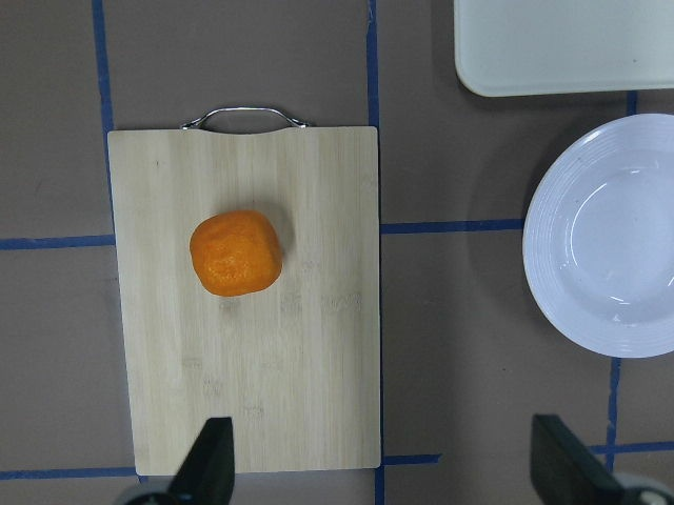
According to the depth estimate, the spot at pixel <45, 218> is 44.6 centimeters from the camera.
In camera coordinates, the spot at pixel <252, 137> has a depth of 43.5 centimeters.
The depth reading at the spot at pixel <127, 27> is 42.3 centimeters.
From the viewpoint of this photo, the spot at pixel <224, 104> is 43.5 centimeters away.
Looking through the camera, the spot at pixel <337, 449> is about 48.1 centimeters away.
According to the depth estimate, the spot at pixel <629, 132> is 42.1 centimeters from the camera.
